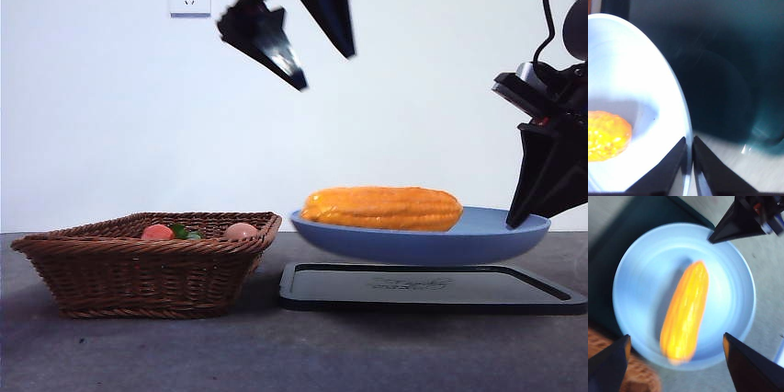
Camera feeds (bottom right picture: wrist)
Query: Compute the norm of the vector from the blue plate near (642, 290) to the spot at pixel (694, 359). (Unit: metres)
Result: approx. 0.13 metres
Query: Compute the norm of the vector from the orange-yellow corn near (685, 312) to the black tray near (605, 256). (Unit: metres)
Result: approx. 0.17 metres
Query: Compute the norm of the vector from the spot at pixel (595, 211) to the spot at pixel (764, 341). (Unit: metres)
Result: approx. 0.39 metres
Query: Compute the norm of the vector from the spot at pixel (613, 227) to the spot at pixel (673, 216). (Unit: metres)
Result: approx. 0.11 metres
